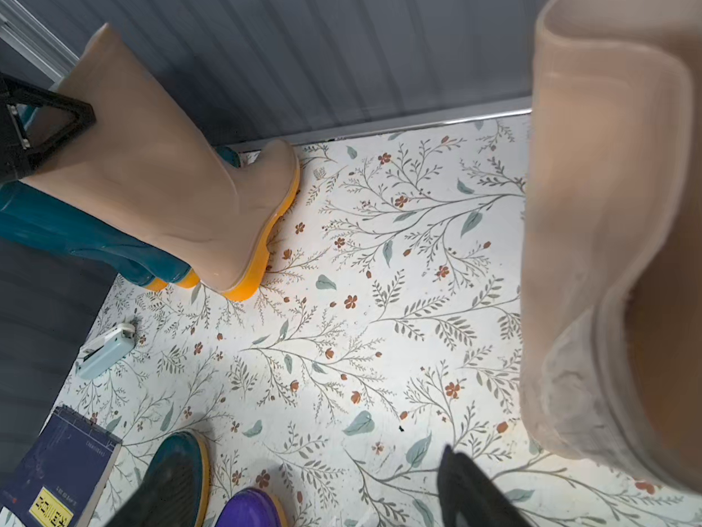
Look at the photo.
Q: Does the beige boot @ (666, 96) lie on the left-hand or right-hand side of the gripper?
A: right
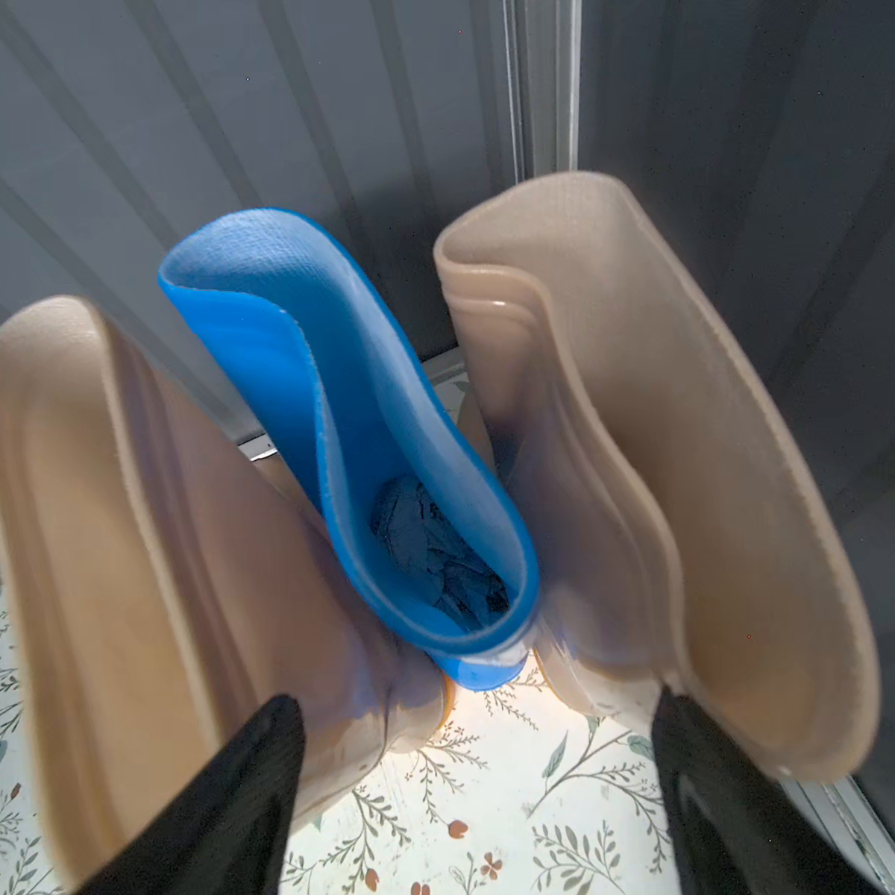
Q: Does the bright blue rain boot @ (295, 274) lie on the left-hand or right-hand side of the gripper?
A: left
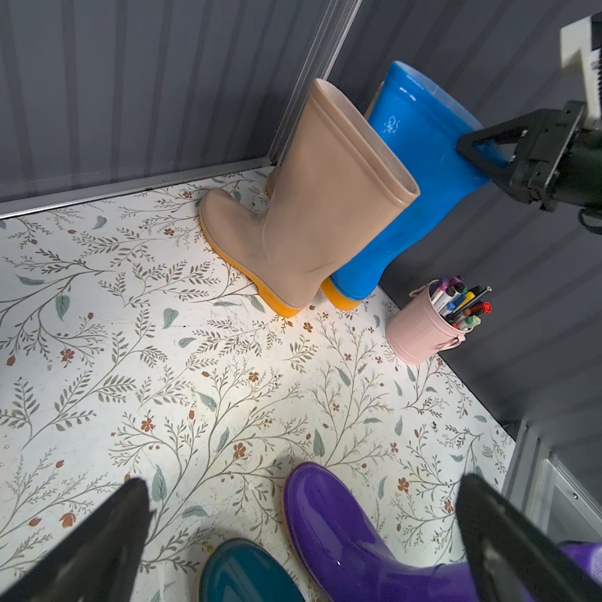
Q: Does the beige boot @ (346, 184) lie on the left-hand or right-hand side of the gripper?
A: right
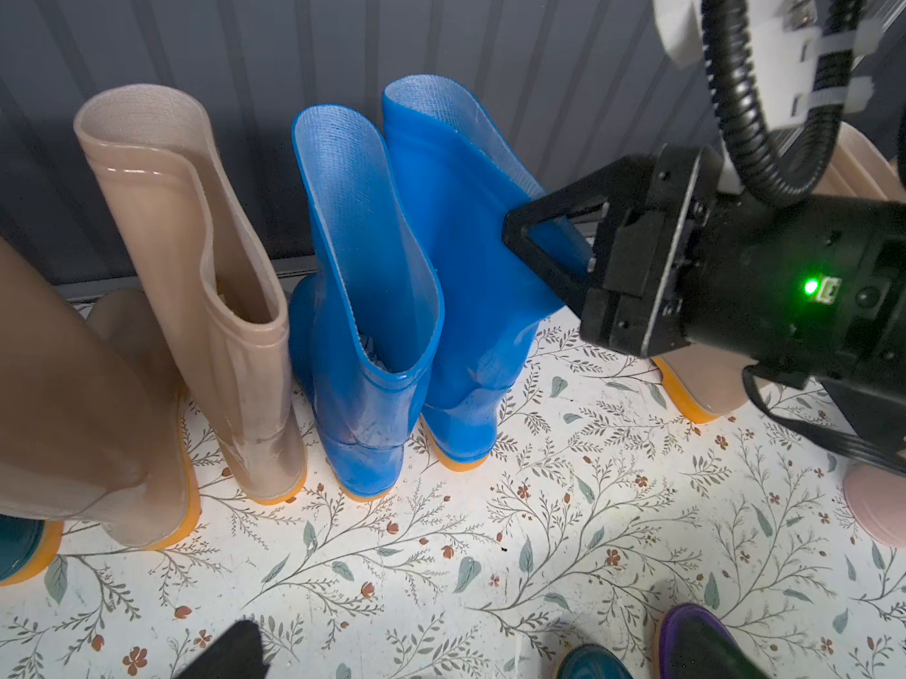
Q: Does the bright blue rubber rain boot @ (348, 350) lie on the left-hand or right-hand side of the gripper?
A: left
